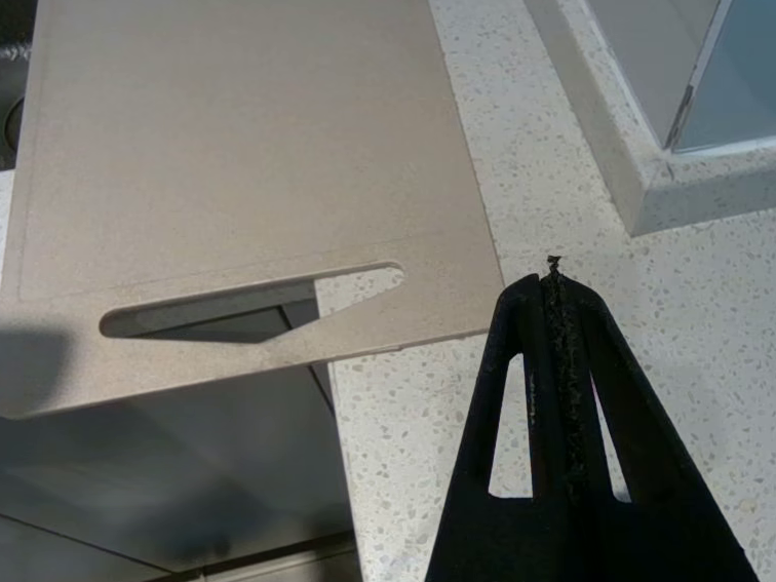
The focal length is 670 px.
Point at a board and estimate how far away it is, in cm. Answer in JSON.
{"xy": [236, 145], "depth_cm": 39.4}
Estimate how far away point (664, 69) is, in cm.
31.7
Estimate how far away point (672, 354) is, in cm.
33.9
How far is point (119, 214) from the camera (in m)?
0.370
